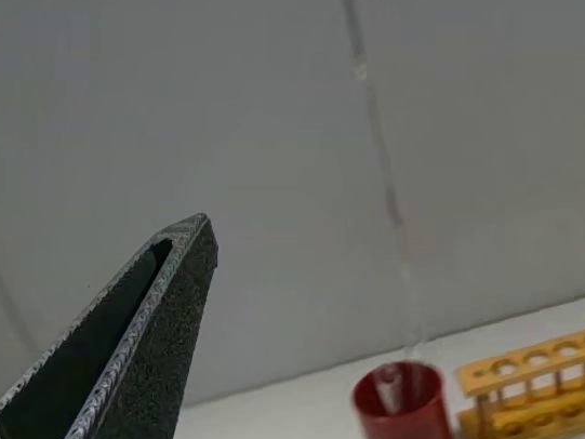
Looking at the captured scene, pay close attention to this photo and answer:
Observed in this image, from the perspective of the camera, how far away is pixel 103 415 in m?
0.087

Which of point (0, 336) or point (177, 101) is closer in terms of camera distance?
point (177, 101)

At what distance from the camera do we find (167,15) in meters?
0.667

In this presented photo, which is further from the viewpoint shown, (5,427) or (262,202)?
(262,202)

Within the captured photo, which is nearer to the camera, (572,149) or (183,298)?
(183,298)

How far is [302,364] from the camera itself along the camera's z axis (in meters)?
0.813

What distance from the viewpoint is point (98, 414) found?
86 mm

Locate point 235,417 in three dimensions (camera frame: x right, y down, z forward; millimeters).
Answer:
(-57, 211, 757)

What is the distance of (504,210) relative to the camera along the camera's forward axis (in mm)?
742

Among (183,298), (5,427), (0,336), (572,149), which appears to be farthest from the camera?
(0,336)

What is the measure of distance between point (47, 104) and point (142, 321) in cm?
64.0

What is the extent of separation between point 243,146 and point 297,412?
10.94 inches

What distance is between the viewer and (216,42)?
67.5 centimetres

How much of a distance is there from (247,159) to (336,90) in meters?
0.113

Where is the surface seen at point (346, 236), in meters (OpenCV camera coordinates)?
(0.061, 0.018, 0.752)

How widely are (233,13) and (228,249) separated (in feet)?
0.776

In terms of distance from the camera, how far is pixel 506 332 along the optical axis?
75.0cm

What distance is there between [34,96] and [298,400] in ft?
1.276

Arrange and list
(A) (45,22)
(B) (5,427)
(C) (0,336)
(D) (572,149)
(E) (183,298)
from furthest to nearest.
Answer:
(C) (0,336) → (D) (572,149) → (A) (45,22) → (E) (183,298) → (B) (5,427)

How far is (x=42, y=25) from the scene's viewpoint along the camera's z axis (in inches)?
26.41

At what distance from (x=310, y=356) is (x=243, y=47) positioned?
0.349 meters

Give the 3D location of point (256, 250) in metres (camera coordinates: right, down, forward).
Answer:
(-0.033, 0.033, 0.756)

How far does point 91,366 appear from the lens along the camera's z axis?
9.4cm
